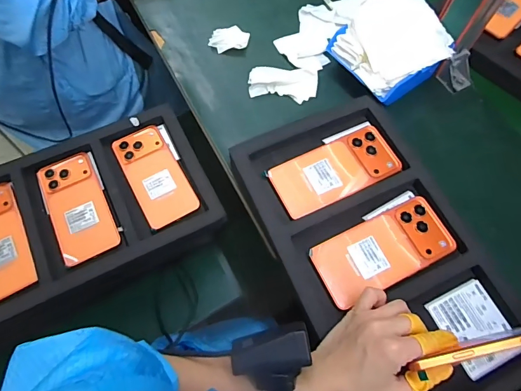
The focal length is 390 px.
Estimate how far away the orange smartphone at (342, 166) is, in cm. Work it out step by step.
Edge pixels: (279, 198), (388, 144)
Actual size across the view ~ 15.8 cm
Apparent size = sqrt((388 - 279)**2 + (198 - 144)**2) = 122 px
Depth = focal length * actual size / apparent size = 390 * 15.8 / 122 = 50.5 cm
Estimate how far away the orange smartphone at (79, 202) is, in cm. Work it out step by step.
Edge pixels: (59, 161), (95, 257)
Actual size across the view ~ 14.9 cm
Apparent size = sqrt((95 - 59)**2 + (257 - 161)**2) = 103 px
Depth = focal length * actual size / apparent size = 390 * 14.9 / 103 = 56.4 cm
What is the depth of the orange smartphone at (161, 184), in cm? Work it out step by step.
Edge pixels: (134, 132), (177, 221)
Actual size across the view ~ 15.0 cm
Apparent size = sqrt((177 - 134)**2 + (221 - 132)**2) = 99 px
Depth = focal length * actual size / apparent size = 390 * 15.0 / 99 = 59.1 cm
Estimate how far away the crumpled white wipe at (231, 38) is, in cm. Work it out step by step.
Edge pixels: (208, 43), (250, 35)
Actual size across the view ~ 6.8 cm
Apparent size = sqrt((250 - 208)**2 + (43 - 35)**2) = 43 px
Depth = focal length * actual size / apparent size = 390 * 6.8 / 43 = 61.7 cm
